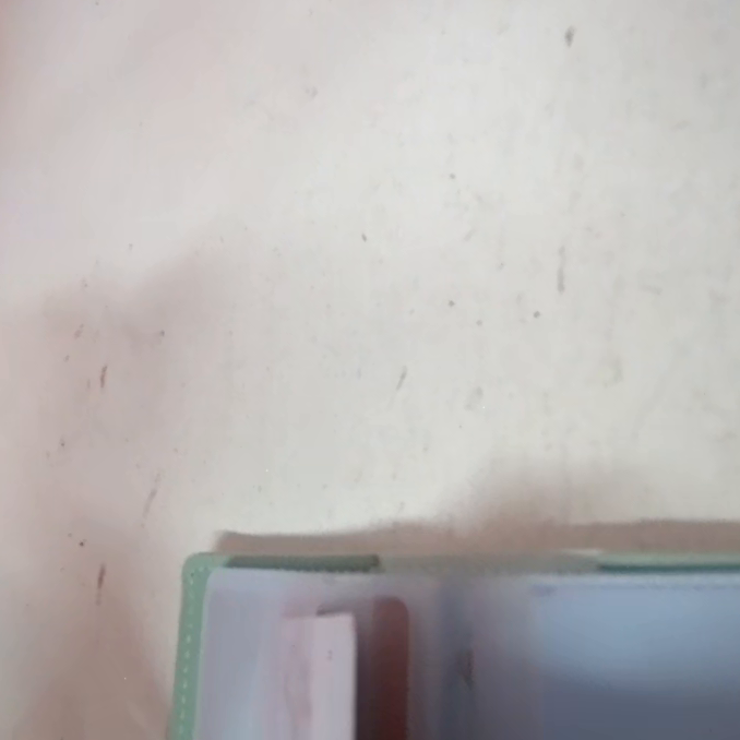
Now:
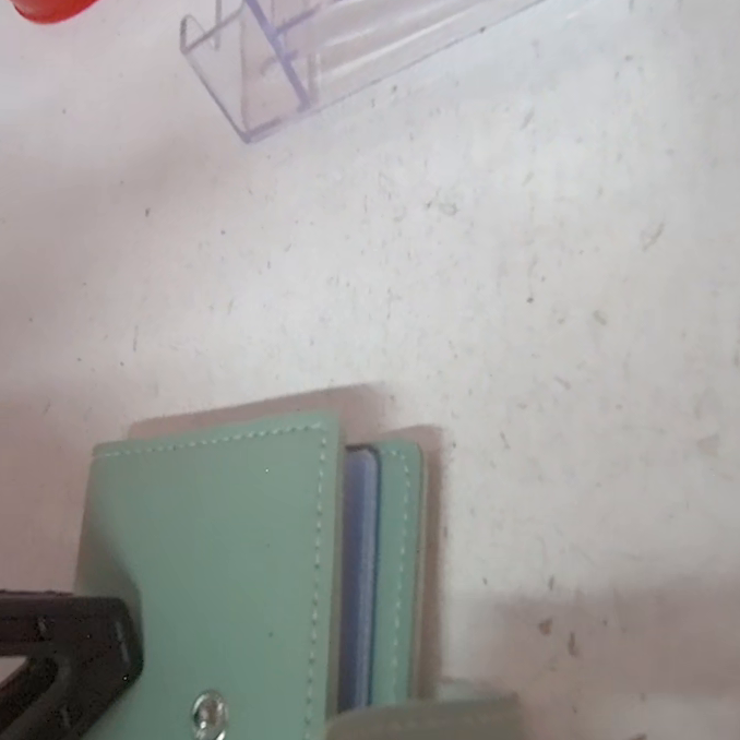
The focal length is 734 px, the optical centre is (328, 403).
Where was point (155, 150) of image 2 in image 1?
out of view
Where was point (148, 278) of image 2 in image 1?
[588, 158]
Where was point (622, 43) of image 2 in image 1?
out of view
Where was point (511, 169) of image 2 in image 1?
out of view
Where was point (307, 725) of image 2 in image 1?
out of view
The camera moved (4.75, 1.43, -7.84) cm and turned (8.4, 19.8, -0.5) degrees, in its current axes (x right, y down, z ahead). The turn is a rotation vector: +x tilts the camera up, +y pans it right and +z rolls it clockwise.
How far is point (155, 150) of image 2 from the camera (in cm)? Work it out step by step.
Same point in image 1: out of view, so can't triangulate
Estimated depth ≈ 21.3 cm
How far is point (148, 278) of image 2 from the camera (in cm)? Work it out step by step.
Same point in image 1: (588, 158)
Lens distortion: small, but non-square pixels can throw off triangulation
Estimated depth ≈ 19.8 cm
